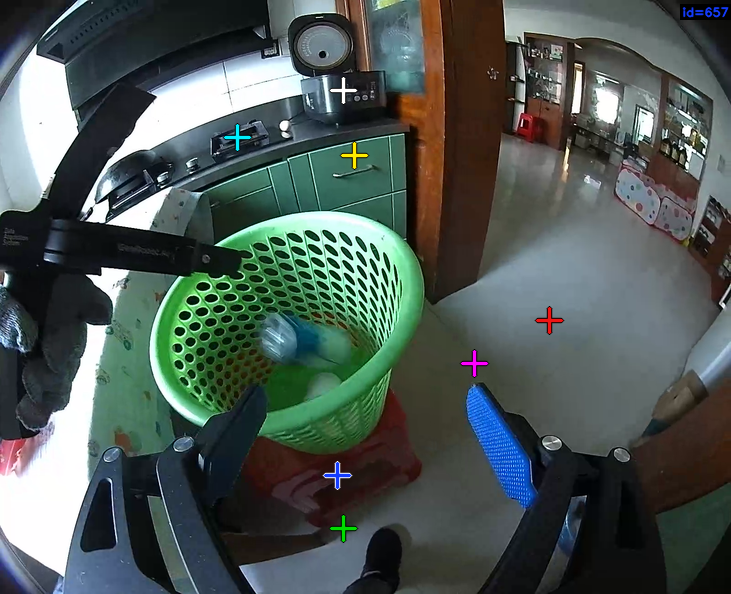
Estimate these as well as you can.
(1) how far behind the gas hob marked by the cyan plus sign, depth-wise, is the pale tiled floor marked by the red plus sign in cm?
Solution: 37.1
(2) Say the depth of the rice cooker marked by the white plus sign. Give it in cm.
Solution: 68.4
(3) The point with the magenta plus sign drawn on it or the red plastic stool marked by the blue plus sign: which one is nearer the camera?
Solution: red plastic stool marked by the blue plus sign
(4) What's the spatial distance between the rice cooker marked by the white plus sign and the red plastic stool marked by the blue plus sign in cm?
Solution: 101.5
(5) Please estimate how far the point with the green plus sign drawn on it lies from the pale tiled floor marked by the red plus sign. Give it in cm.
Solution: 121.5
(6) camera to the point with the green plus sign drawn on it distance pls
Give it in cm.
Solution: 66.4
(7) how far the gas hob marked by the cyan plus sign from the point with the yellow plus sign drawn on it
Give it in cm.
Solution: 42.1
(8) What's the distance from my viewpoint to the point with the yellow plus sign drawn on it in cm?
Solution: 76.9
